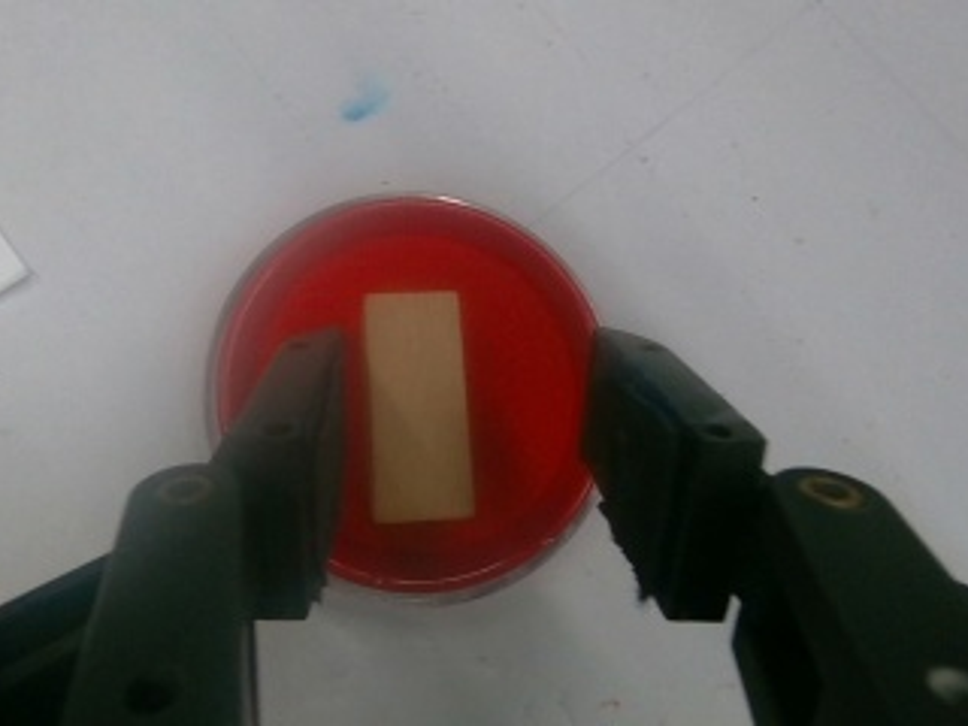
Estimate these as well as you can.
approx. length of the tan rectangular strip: 31 mm
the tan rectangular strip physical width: 13 mm
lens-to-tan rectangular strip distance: 87 mm
